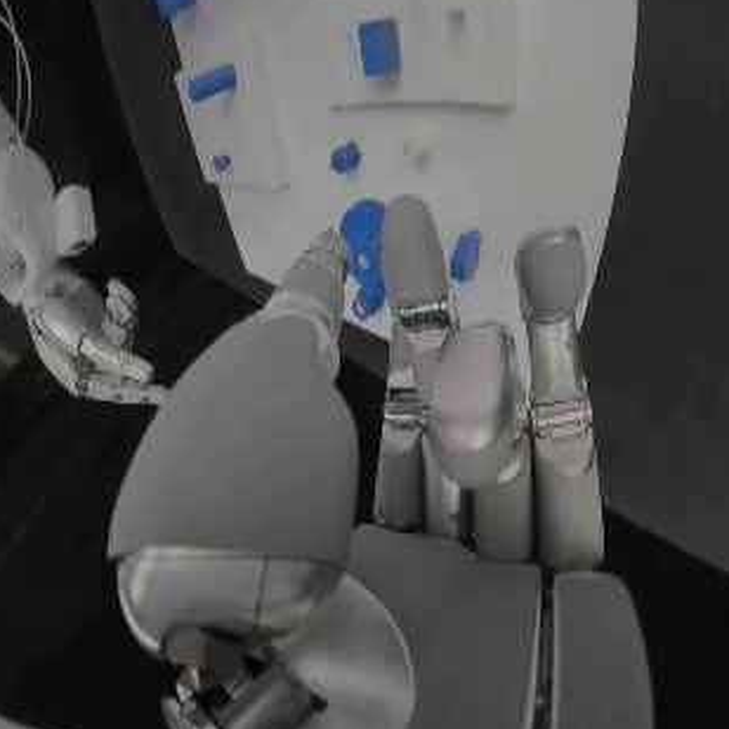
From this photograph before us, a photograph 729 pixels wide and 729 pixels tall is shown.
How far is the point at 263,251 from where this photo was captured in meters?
0.34

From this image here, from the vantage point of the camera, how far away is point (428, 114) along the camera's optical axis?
14.8 cm

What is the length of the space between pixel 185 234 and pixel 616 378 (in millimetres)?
615

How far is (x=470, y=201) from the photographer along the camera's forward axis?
16.3cm

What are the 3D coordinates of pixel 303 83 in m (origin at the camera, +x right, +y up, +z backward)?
(-0.042, 0.150, -0.181)

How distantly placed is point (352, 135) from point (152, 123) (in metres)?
0.40

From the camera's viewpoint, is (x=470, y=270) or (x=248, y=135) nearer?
(x=470, y=270)

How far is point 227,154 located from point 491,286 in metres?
0.25

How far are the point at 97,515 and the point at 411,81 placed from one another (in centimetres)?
111.6

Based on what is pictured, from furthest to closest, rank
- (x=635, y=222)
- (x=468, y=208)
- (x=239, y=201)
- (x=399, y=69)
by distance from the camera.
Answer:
(x=239, y=201) > (x=468, y=208) > (x=399, y=69) > (x=635, y=222)

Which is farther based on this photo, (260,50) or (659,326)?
(260,50)

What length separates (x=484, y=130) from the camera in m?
0.14

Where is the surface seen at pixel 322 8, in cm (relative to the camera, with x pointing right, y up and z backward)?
(-2.6, 16.5, -14.0)

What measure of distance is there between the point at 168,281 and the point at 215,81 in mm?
1063

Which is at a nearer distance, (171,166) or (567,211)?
(567,211)

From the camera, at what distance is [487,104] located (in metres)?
0.13

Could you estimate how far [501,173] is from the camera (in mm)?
142

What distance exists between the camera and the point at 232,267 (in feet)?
1.42

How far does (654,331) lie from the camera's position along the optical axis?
5.13 inches

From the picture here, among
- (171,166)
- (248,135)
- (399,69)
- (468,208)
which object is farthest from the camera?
(171,166)

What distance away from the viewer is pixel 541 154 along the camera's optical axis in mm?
124

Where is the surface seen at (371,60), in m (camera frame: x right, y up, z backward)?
(0.003, 0.112, -0.122)

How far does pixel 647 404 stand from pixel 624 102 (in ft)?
0.47
